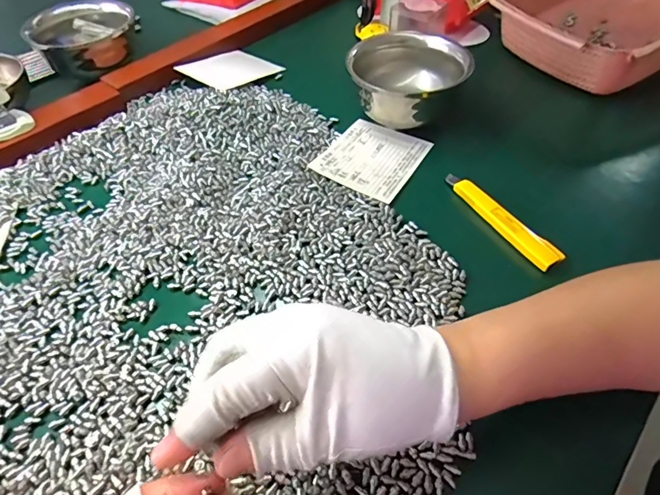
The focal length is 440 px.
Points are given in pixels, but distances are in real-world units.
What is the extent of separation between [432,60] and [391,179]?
159mm

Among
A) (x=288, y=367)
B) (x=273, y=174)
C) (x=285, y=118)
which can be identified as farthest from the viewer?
(x=285, y=118)

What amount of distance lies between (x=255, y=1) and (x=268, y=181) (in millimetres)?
400

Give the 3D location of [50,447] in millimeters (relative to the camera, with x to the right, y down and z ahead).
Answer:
(-175, 125, 275)

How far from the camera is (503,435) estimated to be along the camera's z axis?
0.867 feet

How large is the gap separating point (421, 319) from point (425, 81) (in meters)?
0.285

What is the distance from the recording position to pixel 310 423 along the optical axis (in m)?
0.184

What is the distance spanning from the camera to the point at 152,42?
2.628ft

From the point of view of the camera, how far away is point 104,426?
0.917 ft

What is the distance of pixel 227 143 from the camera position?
1.503 ft

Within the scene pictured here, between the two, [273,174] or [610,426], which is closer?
[610,426]

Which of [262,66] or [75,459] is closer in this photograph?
[75,459]

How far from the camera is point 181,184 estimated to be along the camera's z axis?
1.364 feet

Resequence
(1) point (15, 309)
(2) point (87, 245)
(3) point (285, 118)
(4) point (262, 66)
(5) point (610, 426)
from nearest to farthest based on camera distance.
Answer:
(5) point (610, 426) → (1) point (15, 309) → (2) point (87, 245) → (3) point (285, 118) → (4) point (262, 66)

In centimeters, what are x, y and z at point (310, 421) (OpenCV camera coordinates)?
(-0.8, 7.3, 18.4)

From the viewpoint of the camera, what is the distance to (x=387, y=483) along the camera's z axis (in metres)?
0.254

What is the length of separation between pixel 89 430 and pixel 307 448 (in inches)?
6.95

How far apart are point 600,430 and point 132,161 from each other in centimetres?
45.6

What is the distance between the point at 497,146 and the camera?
0.501 meters

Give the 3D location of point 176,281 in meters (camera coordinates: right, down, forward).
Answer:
(-0.124, 0.028, 0.357)

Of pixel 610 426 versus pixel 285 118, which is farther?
pixel 285 118

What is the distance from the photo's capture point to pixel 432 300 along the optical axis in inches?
13.20

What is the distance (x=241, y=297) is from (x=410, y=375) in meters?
0.186
